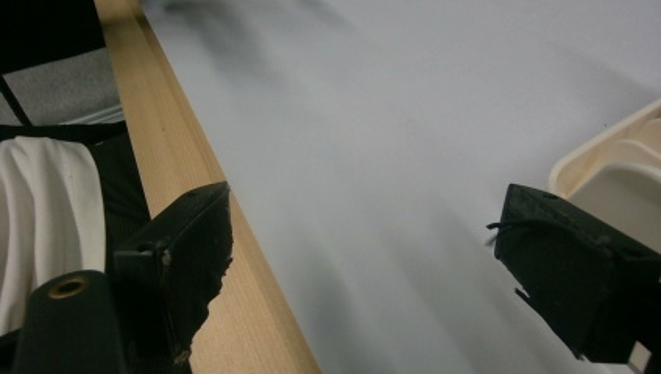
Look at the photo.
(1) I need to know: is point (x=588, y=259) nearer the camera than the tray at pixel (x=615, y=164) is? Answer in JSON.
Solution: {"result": true}
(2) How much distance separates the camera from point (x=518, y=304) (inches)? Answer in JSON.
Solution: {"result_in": 6.3}
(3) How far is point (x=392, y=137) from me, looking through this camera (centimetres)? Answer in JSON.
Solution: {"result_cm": 22.8}
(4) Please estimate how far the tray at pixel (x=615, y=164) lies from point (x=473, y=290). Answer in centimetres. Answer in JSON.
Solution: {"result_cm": 8.8}
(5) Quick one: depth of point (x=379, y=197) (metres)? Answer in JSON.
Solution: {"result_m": 0.201}
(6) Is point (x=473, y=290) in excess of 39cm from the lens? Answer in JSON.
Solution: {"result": false}
